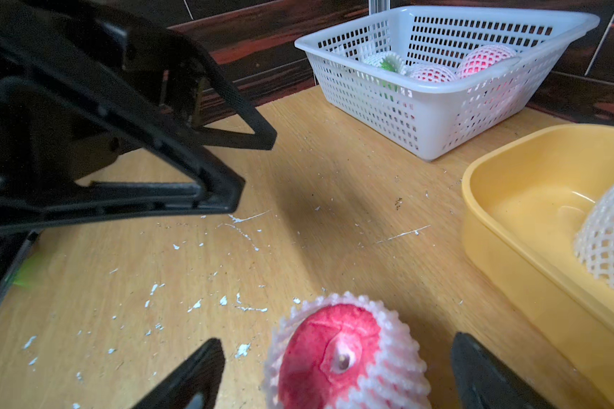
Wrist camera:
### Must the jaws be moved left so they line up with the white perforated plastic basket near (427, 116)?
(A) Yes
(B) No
B

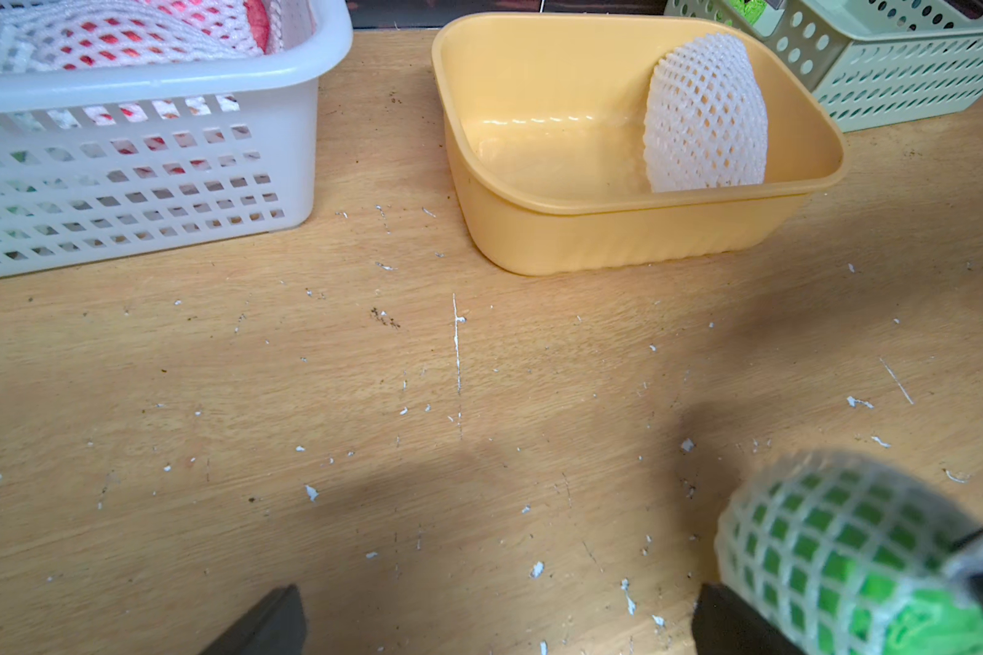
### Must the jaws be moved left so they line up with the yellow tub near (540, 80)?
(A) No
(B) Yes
A

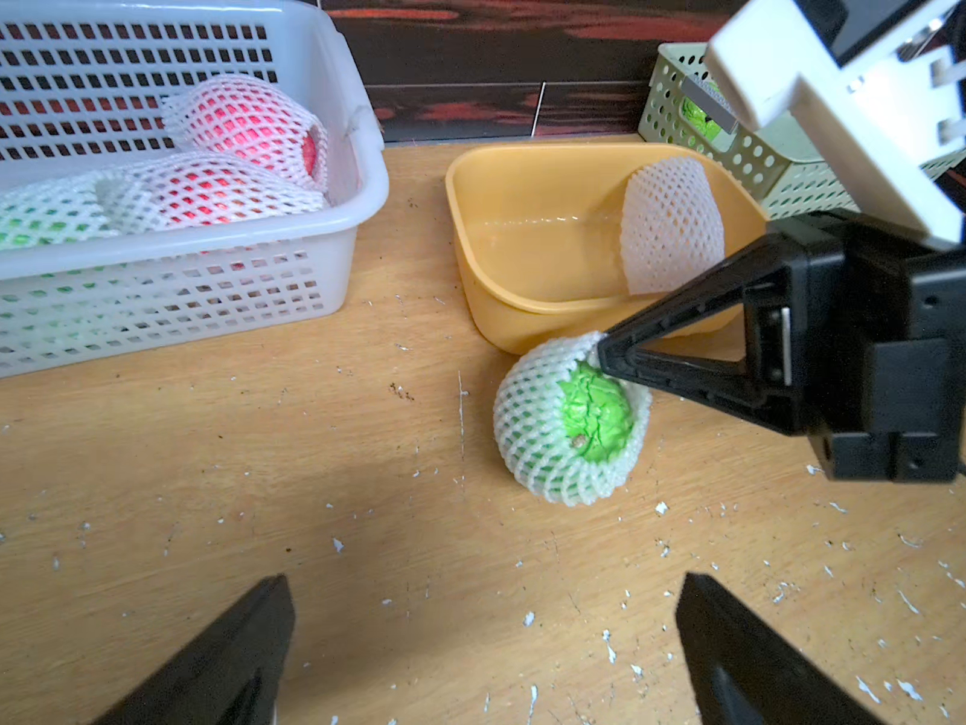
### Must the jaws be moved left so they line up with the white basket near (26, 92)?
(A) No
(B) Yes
B

